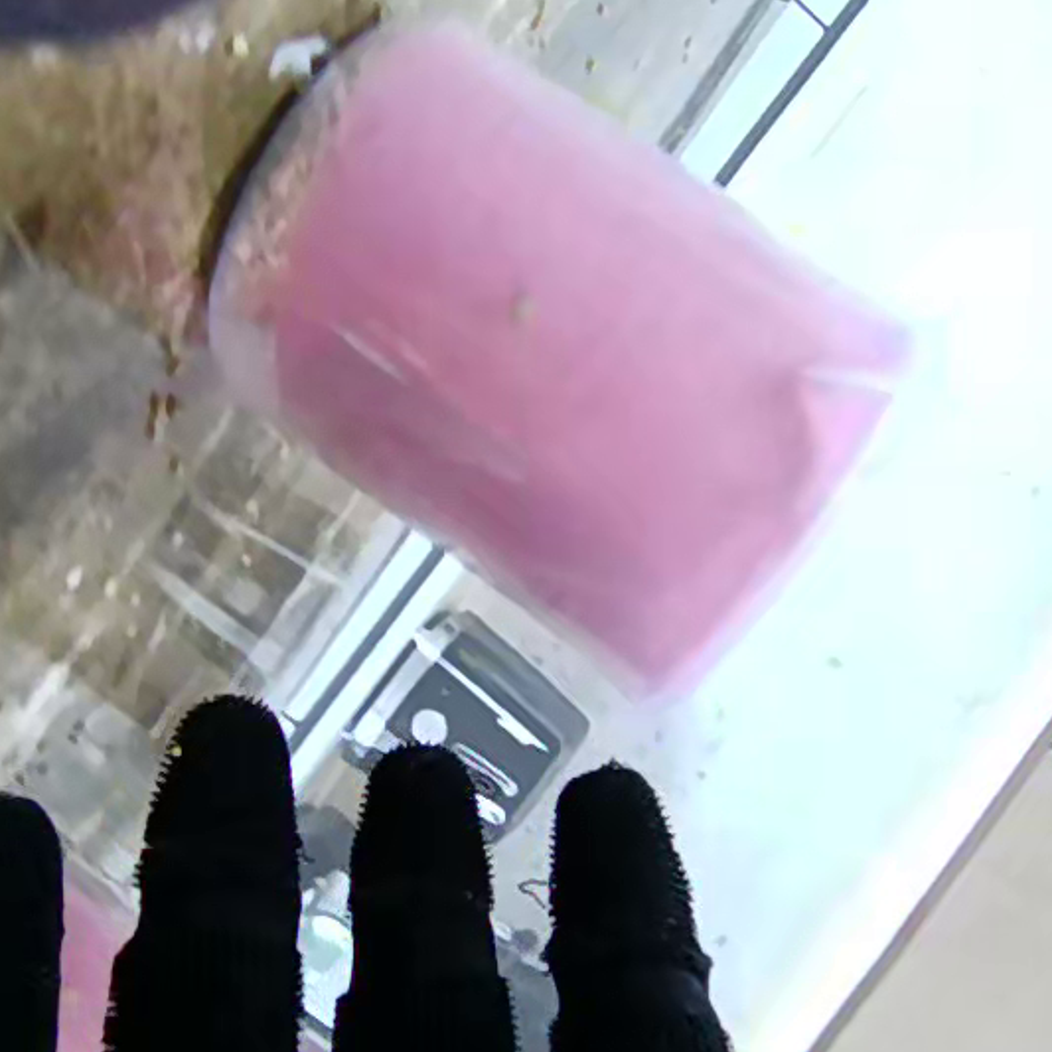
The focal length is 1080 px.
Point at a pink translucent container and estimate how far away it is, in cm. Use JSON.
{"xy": [539, 338], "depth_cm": 13.0}
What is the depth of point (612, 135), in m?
0.14
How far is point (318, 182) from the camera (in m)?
0.13
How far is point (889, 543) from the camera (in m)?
0.62
